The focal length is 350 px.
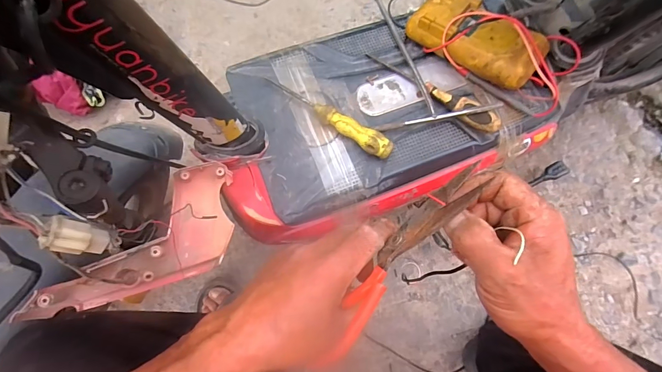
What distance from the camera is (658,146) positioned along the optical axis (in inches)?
36.42

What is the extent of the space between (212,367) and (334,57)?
0.44 meters

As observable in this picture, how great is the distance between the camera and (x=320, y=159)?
483mm

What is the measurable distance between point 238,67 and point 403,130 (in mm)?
258

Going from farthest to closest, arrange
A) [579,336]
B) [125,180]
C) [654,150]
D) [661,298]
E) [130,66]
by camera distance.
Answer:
1. [654,150]
2. [661,298]
3. [125,180]
4. [130,66]
5. [579,336]

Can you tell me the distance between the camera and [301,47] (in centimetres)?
53.3

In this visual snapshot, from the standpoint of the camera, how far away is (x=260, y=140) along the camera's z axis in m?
0.47

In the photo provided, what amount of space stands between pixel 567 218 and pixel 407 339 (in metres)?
0.50

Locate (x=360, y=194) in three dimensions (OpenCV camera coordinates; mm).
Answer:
(41, 12, 478)

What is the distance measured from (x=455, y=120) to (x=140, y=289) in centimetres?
48.3

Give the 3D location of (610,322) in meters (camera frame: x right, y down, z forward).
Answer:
(0.623, 0.304, 0.788)

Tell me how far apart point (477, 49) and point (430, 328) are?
0.57 meters

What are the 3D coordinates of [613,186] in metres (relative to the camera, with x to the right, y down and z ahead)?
(0.703, 0.001, 0.880)

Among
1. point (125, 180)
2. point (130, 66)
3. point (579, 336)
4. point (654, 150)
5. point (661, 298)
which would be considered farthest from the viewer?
point (654, 150)

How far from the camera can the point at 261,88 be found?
1.659 feet

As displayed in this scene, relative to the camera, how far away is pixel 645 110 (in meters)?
1.04

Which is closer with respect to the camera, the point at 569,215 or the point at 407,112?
the point at 407,112

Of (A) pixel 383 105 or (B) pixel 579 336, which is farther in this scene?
(A) pixel 383 105

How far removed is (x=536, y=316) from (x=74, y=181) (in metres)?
0.36

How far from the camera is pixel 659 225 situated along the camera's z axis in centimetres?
83.8

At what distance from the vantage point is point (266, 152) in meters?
0.48

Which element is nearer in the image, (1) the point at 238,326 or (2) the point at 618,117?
(1) the point at 238,326

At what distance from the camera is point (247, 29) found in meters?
0.99
